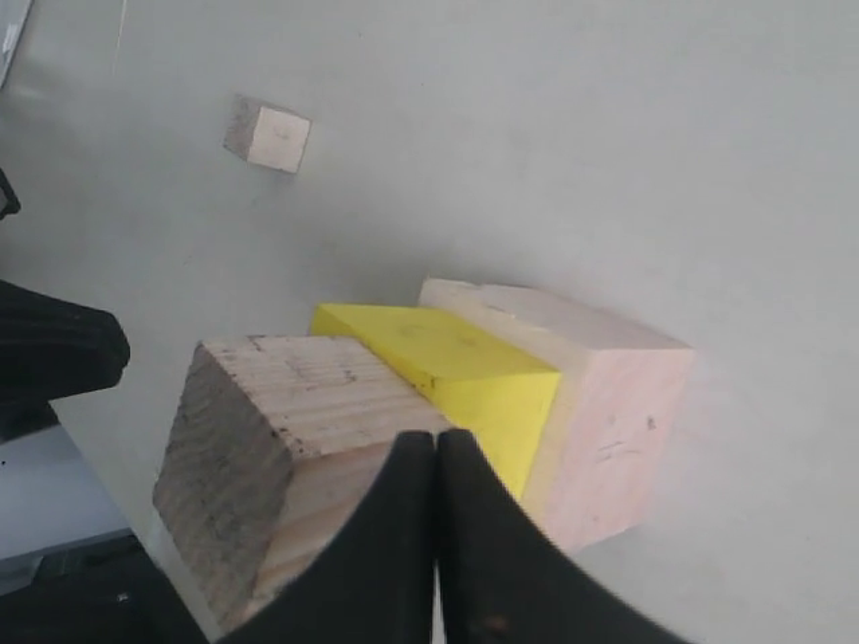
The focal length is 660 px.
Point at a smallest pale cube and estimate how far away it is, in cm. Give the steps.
Position in the image: (266, 134)
Endpoints: (230, 124), (305, 145)
Apparent size = √((305 - 230)² + (145 - 124)²) = 78 px
Actual size ≈ 5.4 cm
Distance = focal length × actual size / apparent size = 660 × 5.4 / 78 = 45.7 cm
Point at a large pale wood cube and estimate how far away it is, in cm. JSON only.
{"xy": [287, 423], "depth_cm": 14.5}
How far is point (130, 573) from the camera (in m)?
0.60
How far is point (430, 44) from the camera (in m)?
0.39
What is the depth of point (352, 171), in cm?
43.8
